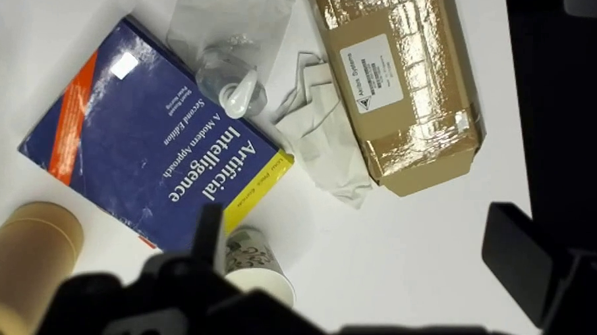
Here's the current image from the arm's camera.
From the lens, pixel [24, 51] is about 49.8 centimeters away.
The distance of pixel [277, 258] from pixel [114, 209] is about 22.1 centimeters.
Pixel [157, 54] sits 48.7 centimeters from the camera.
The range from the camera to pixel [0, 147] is 52.7 centimeters.
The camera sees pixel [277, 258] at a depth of 63.8 centimeters.
